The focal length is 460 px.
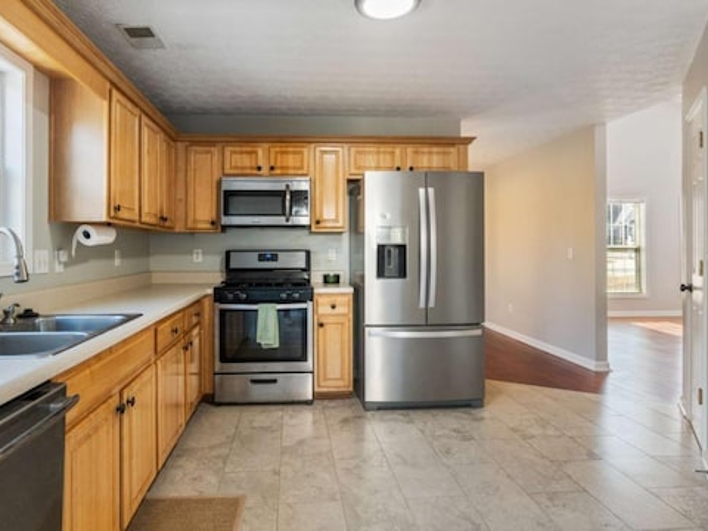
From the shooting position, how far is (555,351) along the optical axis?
17.7ft

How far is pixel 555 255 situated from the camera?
17.8 feet

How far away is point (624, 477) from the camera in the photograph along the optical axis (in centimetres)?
254

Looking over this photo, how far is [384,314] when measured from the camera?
350 centimetres

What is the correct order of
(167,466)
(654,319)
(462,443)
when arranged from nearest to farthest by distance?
(167,466)
(462,443)
(654,319)

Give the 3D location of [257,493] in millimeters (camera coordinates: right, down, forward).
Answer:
(-484, 1132, 2240)

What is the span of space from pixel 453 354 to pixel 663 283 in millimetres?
7206

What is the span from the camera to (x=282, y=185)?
3.76 meters

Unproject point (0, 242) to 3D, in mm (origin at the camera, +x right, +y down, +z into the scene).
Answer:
(-1636, -105, 1988)

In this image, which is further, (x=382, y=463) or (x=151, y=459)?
(x=382, y=463)

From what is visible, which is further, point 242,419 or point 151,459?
point 242,419

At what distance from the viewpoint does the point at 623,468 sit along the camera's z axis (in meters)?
2.64

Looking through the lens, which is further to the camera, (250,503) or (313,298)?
(313,298)

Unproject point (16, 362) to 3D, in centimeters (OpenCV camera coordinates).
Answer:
(-93, 27, 119)

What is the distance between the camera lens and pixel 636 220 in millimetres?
8965

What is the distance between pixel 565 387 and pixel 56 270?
404cm

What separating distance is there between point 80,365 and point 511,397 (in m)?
3.37

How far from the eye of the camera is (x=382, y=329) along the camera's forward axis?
138 inches

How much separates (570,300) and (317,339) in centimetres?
302

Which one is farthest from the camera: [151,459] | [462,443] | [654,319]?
[654,319]

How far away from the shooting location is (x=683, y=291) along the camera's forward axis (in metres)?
3.45

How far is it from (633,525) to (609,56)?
9.11ft

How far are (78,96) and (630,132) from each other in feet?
28.9
